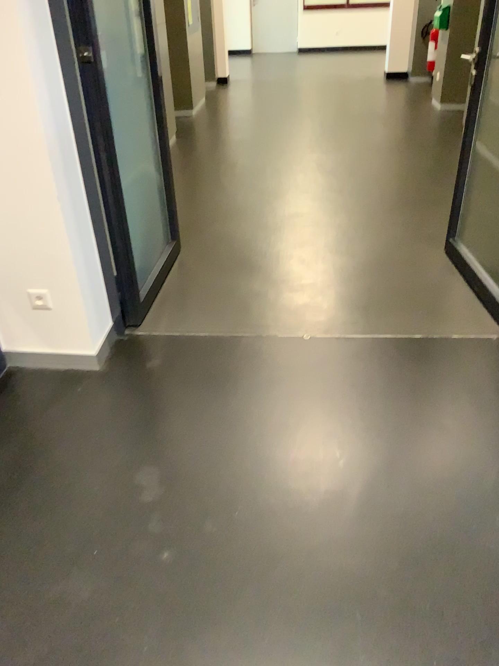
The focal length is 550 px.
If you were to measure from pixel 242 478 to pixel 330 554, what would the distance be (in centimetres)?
40

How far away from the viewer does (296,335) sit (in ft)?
8.46

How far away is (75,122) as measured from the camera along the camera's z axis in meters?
2.12

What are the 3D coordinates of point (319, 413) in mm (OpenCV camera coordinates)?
(264, 315, 2117)

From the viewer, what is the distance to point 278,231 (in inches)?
142

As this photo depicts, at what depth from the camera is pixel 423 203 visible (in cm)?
395

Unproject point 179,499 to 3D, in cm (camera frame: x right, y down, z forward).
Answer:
(-23, 55, 180)

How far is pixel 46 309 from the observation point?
232cm

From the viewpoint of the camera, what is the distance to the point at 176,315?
2.78 metres

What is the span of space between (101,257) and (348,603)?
5.52ft

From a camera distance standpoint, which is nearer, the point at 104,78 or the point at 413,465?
the point at 413,465

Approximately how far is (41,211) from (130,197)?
0.91 meters

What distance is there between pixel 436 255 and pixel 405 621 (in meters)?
2.26

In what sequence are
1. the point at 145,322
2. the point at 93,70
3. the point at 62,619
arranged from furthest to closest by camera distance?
1. the point at 145,322
2. the point at 93,70
3. the point at 62,619

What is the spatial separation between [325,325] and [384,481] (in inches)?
38.3

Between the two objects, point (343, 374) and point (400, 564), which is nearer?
point (400, 564)

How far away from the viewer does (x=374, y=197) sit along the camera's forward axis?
407 centimetres

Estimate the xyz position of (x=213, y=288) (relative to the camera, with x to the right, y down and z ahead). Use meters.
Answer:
(-0.20, -0.23, 2.99)

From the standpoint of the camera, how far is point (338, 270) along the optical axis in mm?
3102

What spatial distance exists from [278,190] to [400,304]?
6.20 ft

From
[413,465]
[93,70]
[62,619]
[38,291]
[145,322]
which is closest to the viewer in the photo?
[62,619]

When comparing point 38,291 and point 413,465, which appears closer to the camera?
point 413,465

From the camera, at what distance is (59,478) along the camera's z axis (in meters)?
1.89
